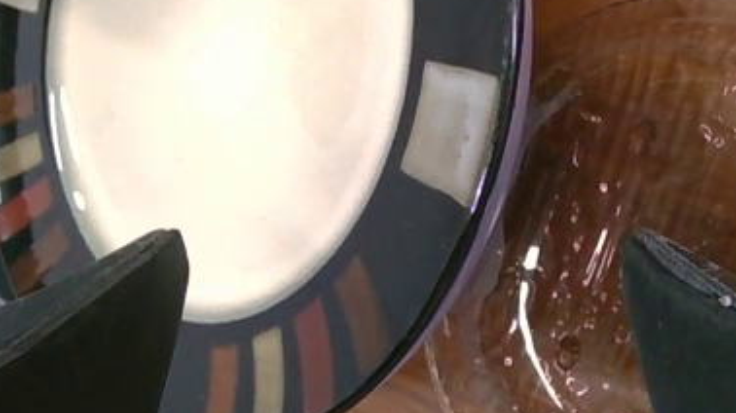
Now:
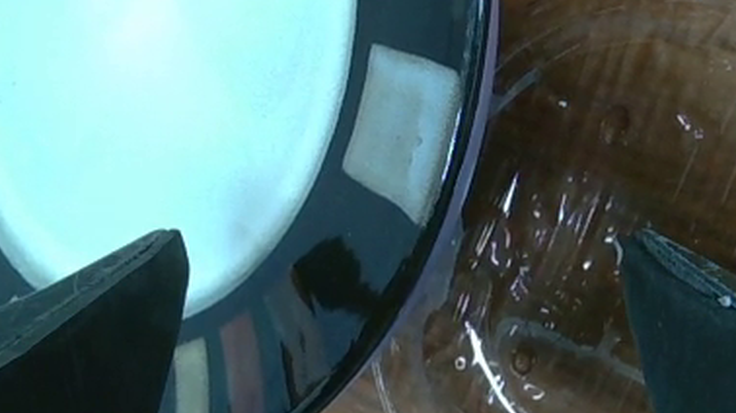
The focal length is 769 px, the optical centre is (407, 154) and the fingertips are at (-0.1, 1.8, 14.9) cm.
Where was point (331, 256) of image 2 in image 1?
[392, 245]
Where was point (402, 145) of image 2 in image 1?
[452, 143]
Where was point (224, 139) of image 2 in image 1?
[298, 153]
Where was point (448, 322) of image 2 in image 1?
[497, 322]
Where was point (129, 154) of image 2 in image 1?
[213, 172]
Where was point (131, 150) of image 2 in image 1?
[215, 168]
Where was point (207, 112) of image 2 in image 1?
[282, 130]
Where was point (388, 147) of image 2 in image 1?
[440, 146]
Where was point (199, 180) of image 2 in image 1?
[275, 190]
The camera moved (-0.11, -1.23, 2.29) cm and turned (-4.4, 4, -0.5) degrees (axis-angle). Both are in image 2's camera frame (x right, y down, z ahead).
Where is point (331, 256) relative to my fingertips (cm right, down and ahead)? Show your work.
In image 1: (392, 245)
Lens distortion: small
Corrected for the turn = (392, 245) rotated by (4.4, -4, 0.5) degrees = (338, 185)
Disparity in y = 185 − 256 = -71 px
Pixels from centre = 185 − 154 = 31 px
Depth = (focal length × move down − pixels from centre × move ahead) / disparity = (769 × (-1.23) − 31 × 2.29) / (-71) = (-945.87 − 70.99) / (-71) = -1016.86 / (-71) = 14.3 cm
Right of the camera = (x − centre x) × depth / focal length = (331 − 407) × 14.3 / 769 = -1.4 cm
Down from the camera = (y − centre y) × depth / focal length = (256 − 154) × 14.3 / 769 = 1.9 cm
Offset = (right, down, depth) − fingertips = (-1.4, 1.9, 14.3) − (-0.1, 1.8, 14.9) = (-1.3, 0.1, -0.6) cm
Is that point where the fingertips would close? yes
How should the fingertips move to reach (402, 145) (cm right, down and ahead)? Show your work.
In image 1: (452, 143)
Lens distortion: small
Corrected for the turn = (452, 143) rotated by (4.4, -4, 0.5) degrees = (399, 84)
Disparity in y = 84 − 145 = -61 px
Pixels from centre = 84 − 154 = -70 px
Depth = (focal length × move down − pixels from centre × move ahead) / disparity = (769 × (-1.23) − (-70) × 2.29) / (-61) = (-945.87 − (-160.3)) / (-61) = -785.57 / (-61) = 12.9 cm
Right of the camera = (x − centre x) × depth / focal length = (402 − 407) × 12.9 / 769 = -0.1 cm
Down from the camera = (y − centre y) × depth / focal length = (145 − 154) × 12.9 / 769 = -0.2 cm
Offset = (right, down, depth) − fingertips = (-0.1, -0.2, 12.9) − (-0.1, 1.8, 14.9) = (0.0, -2.0, -2.0) cm
Is that point where the fingertips would close? no
